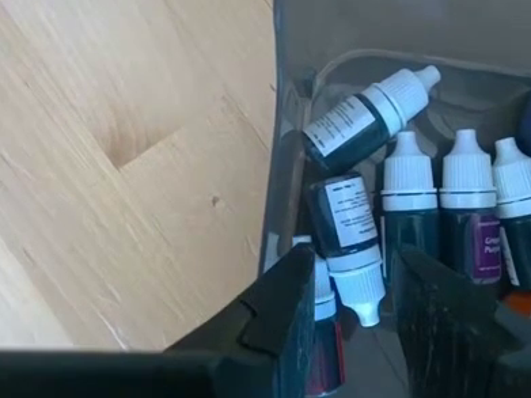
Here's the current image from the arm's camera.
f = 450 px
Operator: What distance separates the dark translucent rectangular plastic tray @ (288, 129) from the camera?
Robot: Its depth is about 15.4cm.
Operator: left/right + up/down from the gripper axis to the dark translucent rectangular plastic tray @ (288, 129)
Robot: You'd move 1.9cm left and 2.3cm up.
